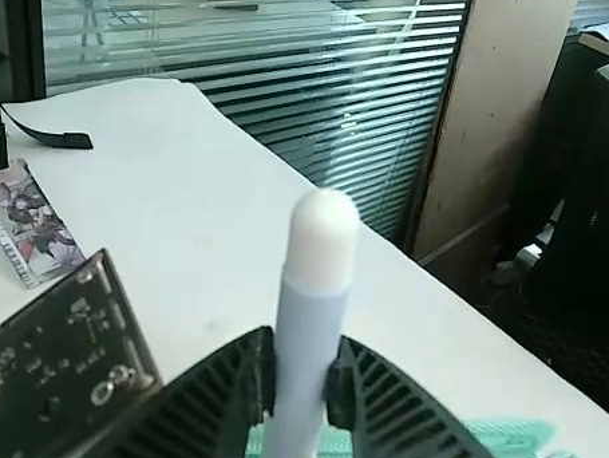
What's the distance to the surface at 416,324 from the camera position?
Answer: 0.493 m
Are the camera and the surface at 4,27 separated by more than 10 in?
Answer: yes
